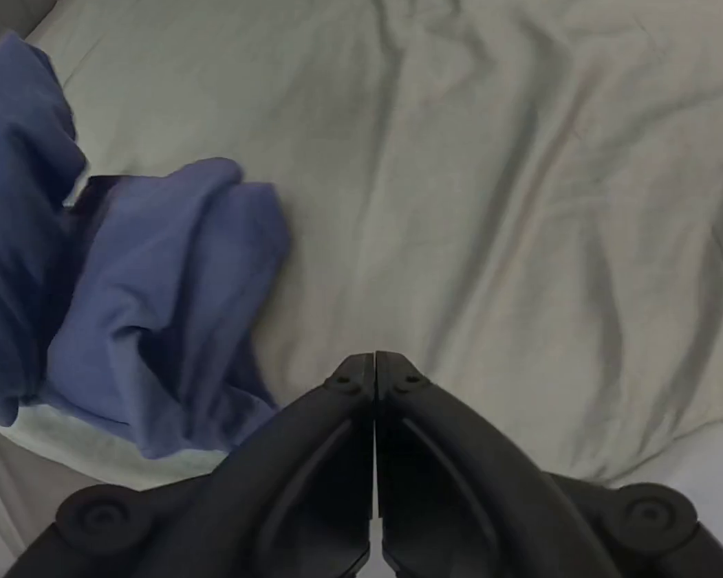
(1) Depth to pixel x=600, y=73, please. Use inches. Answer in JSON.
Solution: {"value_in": 8.7}
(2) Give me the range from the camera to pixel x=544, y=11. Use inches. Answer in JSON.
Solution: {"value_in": 10.0}
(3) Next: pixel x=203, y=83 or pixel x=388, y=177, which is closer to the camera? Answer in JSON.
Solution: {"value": "pixel x=388, y=177"}
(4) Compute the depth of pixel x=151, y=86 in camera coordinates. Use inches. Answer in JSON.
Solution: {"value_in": 12.8}
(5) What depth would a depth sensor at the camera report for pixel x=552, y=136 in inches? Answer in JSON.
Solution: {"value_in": 8.3}
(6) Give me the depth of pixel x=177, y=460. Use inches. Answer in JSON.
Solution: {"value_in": 8.0}
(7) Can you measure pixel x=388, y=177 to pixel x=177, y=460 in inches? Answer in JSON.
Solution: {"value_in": 8.3}
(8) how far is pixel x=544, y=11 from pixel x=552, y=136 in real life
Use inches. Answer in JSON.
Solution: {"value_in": 6.1}
